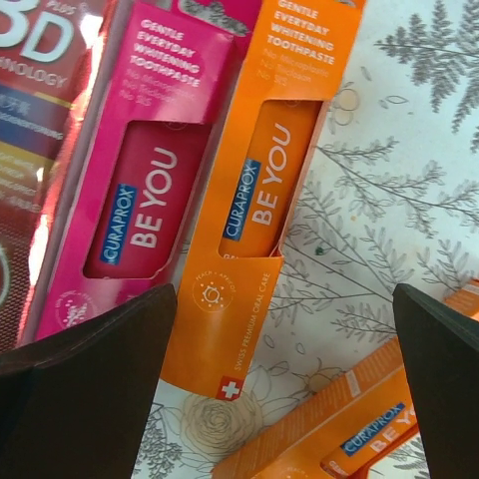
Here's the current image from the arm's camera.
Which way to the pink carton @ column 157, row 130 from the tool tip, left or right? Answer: left
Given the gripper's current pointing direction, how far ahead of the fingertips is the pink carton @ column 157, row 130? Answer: 4.9 cm
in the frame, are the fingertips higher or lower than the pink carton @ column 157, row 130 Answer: lower
